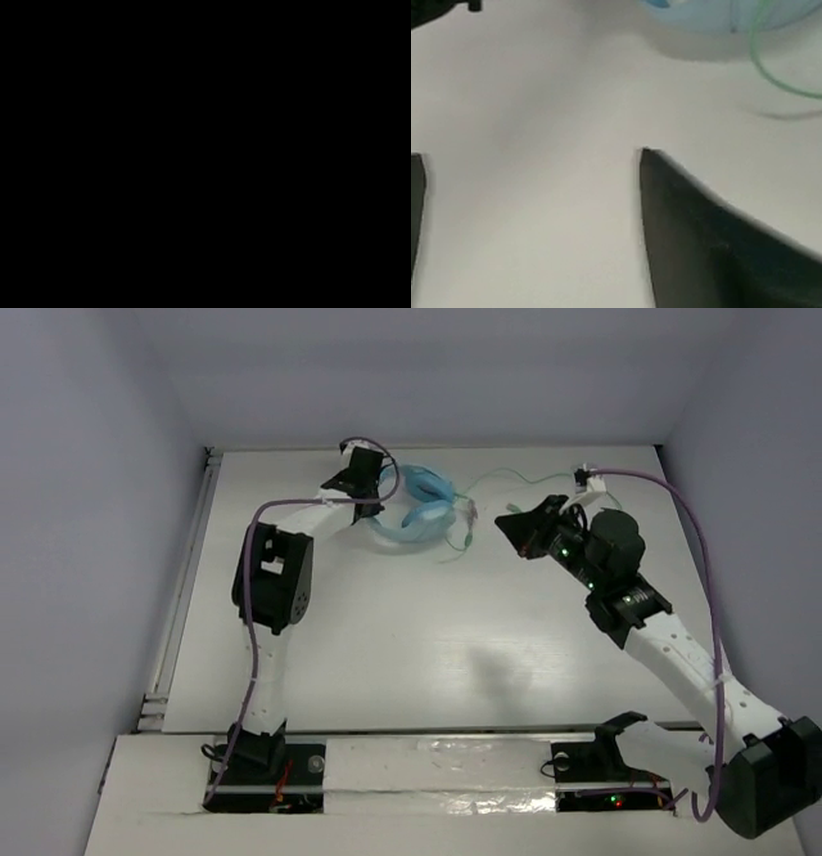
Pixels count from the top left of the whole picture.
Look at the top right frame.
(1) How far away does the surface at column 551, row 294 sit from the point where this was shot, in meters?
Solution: 0.483
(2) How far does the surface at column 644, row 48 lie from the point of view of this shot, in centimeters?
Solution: 52.9
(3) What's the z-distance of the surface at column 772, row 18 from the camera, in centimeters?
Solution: 42.8
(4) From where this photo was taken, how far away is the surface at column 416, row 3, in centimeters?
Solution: 35.5
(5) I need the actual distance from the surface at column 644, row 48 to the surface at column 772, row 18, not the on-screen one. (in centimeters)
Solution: 12.9
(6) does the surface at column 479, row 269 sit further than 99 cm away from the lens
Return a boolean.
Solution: False
